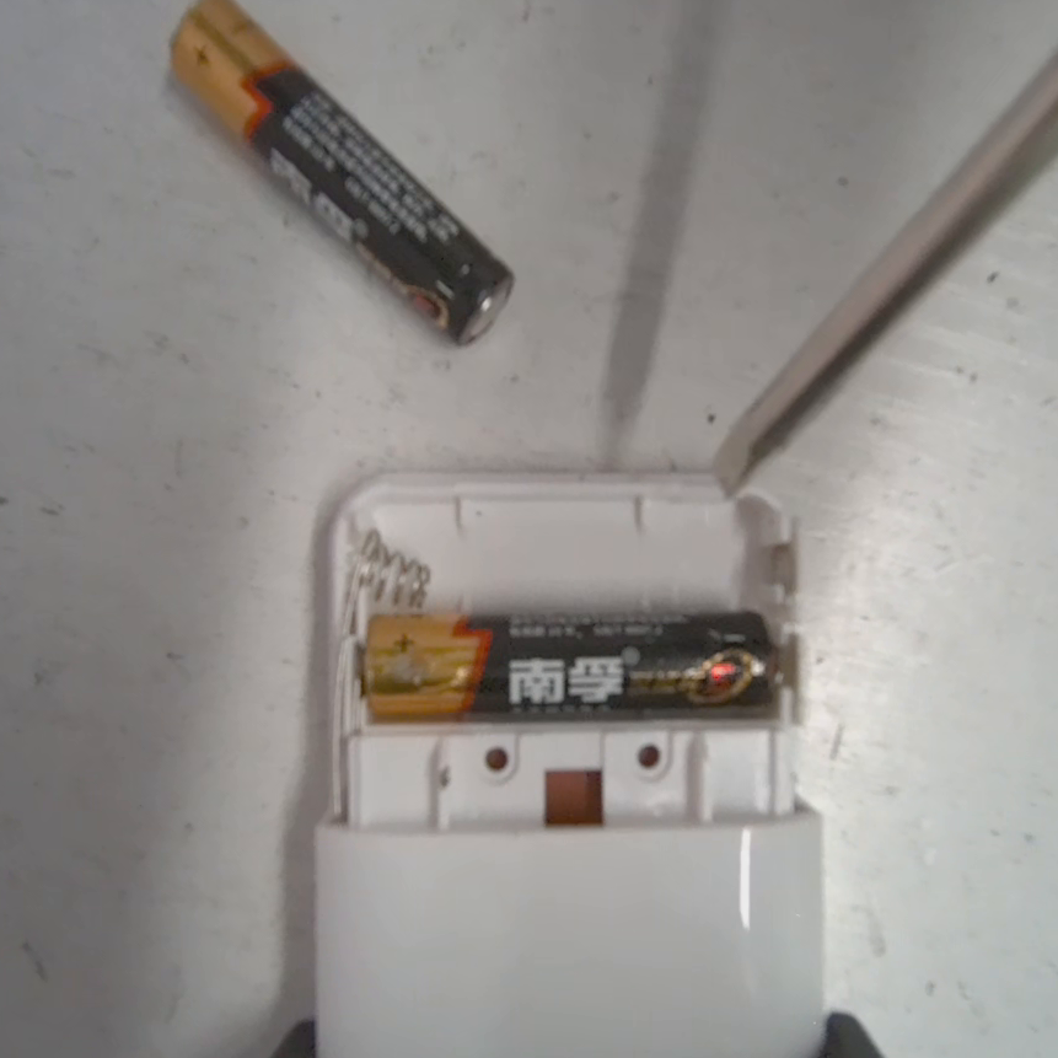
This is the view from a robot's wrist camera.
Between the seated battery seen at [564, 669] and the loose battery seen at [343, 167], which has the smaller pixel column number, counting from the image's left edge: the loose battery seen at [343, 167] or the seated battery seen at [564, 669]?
the loose battery
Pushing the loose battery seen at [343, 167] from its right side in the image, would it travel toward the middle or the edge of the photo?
the edge
